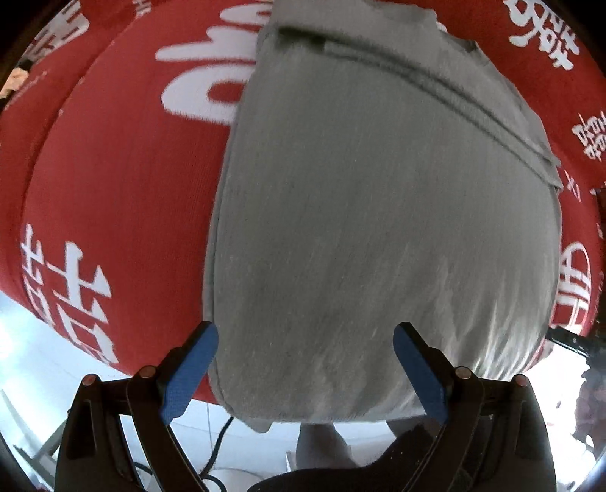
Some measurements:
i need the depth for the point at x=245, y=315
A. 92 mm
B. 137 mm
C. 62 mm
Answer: B. 137 mm
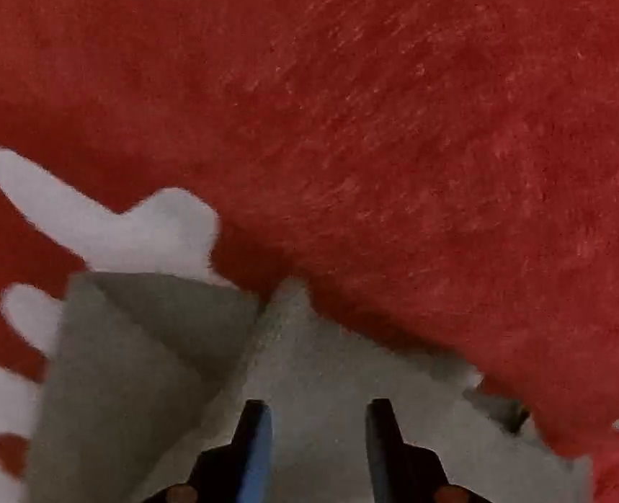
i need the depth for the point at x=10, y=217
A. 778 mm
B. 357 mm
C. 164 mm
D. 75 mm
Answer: C. 164 mm
